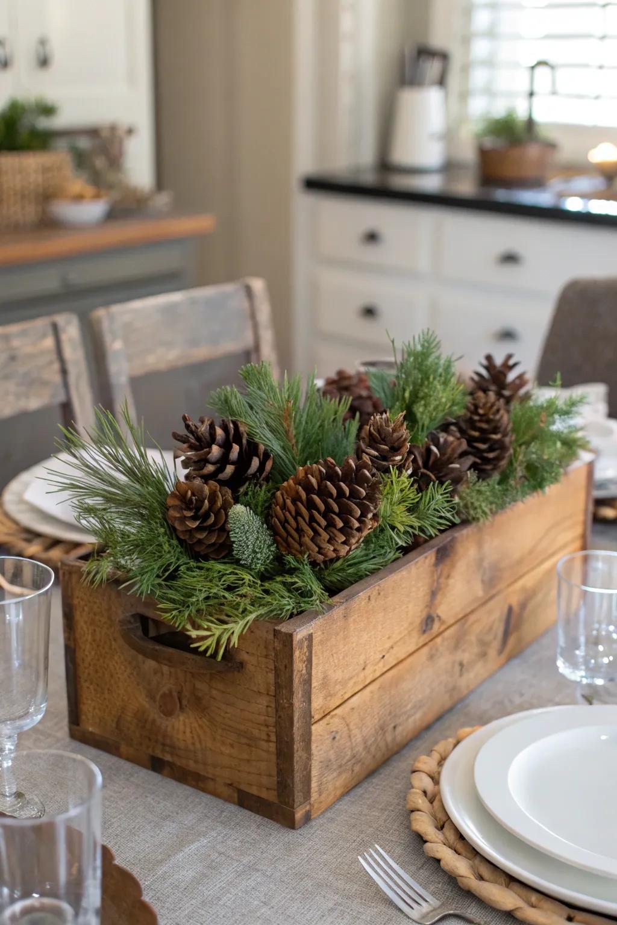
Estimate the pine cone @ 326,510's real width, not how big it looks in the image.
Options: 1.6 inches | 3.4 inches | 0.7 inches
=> 3.4 inches
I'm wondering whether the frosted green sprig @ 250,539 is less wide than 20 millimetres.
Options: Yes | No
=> No
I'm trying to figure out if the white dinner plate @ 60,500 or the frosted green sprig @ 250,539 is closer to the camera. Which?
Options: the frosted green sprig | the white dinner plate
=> the frosted green sprig
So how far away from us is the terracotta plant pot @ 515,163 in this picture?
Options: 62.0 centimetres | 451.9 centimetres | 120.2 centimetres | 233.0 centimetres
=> 451.9 centimetres
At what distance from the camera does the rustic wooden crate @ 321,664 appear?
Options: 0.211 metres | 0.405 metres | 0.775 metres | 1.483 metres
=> 1.483 metres
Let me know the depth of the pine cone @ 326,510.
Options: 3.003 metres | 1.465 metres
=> 1.465 metres
